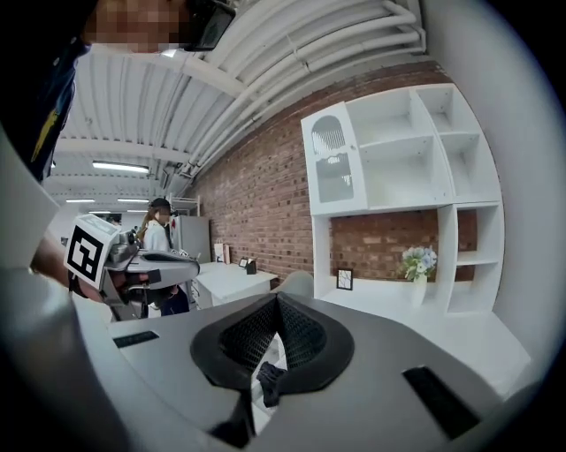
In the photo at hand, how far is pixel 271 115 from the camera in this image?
4.239ft

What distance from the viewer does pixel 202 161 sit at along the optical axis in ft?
6.54

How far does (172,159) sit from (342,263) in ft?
10.46

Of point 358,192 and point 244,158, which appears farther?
point 244,158

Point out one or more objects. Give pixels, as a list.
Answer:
- umbrella (268, 381)

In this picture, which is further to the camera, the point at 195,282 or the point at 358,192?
the point at 195,282

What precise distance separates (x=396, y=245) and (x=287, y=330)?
945 millimetres

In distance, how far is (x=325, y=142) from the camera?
0.66m

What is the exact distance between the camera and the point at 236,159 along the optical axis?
68.51 inches

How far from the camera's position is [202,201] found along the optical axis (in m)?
2.52

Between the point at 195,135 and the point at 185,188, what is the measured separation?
1861mm

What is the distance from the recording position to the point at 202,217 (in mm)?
2153

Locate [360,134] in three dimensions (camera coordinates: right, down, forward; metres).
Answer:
(0.545, -0.631, 0.722)

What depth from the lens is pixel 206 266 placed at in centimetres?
167.5

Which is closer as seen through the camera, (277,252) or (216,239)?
(277,252)

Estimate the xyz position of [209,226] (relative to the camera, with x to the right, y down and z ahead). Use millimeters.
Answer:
(-1312, -13, 2301)

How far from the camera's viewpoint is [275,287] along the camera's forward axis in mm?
1318

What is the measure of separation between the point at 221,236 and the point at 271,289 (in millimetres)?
1214
